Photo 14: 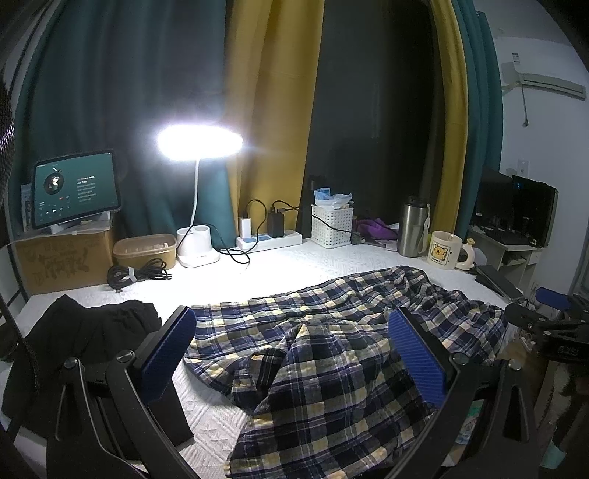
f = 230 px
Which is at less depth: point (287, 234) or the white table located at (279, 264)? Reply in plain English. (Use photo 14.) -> The white table located at (279, 264) is in front.
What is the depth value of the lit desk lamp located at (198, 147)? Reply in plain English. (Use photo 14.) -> I'd estimate 37.4 centimetres.
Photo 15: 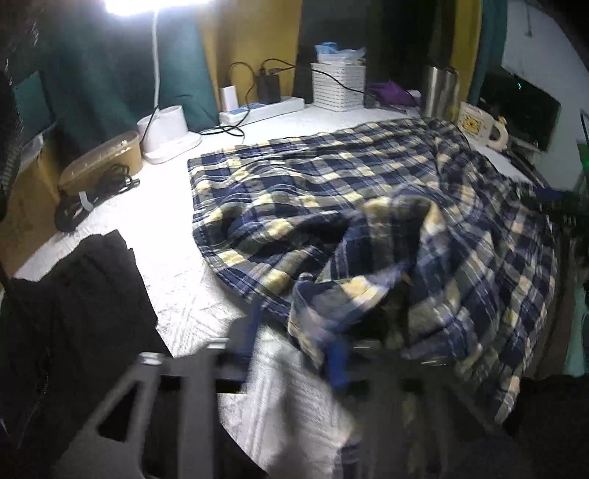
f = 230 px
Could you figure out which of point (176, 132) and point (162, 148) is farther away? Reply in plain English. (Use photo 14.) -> That's point (162, 148).
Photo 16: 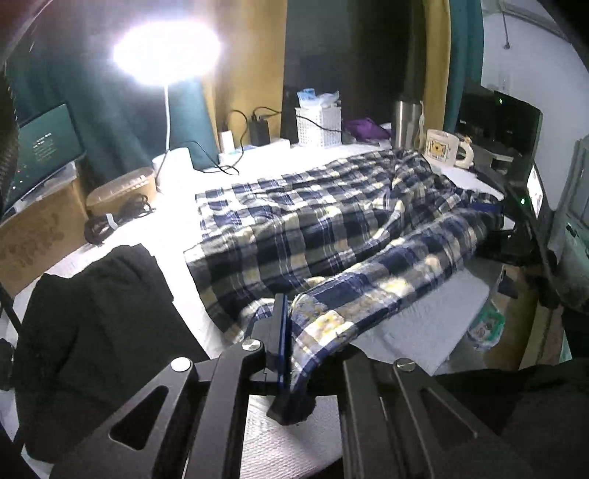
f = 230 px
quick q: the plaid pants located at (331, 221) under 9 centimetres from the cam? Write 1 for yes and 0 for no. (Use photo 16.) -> 0
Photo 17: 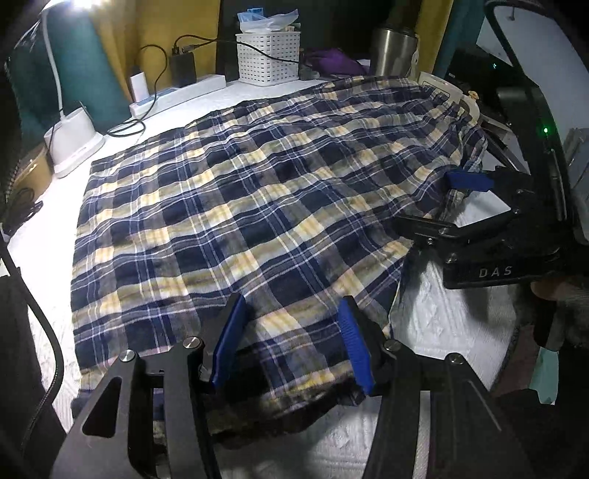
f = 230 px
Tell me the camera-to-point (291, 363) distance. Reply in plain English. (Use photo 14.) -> Looks like 18.3 centimetres.
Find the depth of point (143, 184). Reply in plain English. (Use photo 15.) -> It's roughly 26.2 centimetres from the lens.
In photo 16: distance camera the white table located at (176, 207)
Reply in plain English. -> Estimated at 36.5 centimetres.
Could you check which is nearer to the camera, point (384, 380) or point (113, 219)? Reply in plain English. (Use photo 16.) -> It's point (384, 380).
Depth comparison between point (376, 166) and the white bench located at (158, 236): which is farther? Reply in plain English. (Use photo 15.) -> Point (376, 166), by depth.
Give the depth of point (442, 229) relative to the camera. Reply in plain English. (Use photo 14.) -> Roughly 79.5 centimetres from the viewpoint.
